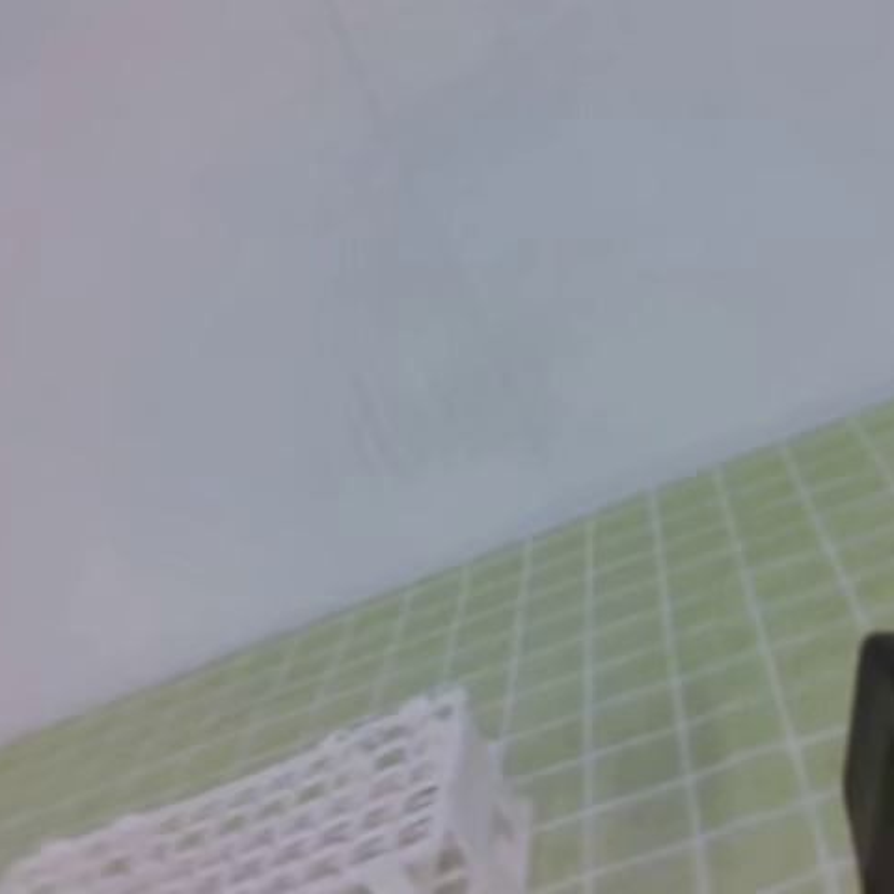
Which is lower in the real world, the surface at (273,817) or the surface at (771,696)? The surface at (771,696).
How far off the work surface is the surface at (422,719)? 0.066 meters.
